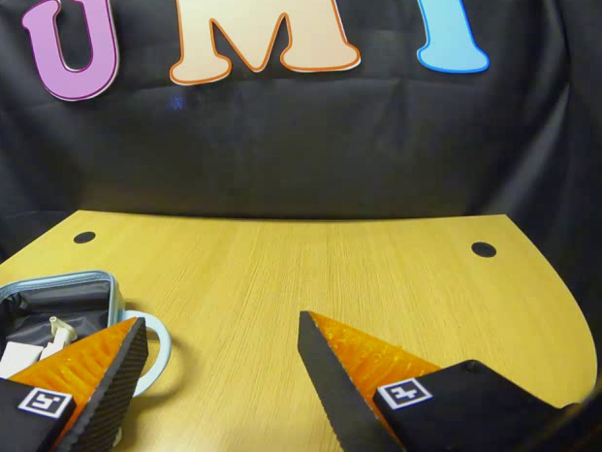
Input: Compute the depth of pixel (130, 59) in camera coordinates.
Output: 48.5 cm.
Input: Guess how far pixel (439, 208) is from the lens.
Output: 70.2 cm.
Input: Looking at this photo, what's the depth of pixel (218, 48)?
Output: 49.4 cm.
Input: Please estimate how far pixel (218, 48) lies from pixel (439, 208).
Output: 63.0 cm.
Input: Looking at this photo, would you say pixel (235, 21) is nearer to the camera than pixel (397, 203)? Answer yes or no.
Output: Yes.
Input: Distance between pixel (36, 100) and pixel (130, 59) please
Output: 31.4 cm.
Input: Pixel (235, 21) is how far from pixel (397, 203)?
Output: 55.6 cm.
